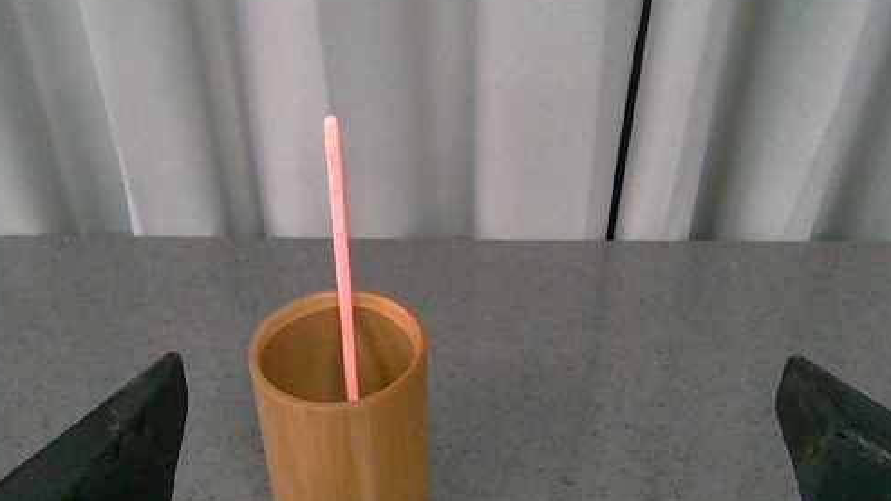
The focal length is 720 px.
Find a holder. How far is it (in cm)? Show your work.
Pixel: (340, 449)
Opposite edges: (265, 439), (426, 437)
Apparent span = sqrt((426 - 265)**2 + (439 - 437)**2) = 161 px
Actual span ~ 7.5 cm
Depth = focal length * actual span / apparent span = 720 * 7.5 / 161 = 33.5 cm
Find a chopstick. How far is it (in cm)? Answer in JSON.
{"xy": [340, 248], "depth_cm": 34.8}
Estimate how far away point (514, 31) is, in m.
0.554
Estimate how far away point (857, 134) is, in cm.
62.3
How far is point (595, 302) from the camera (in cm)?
56.7
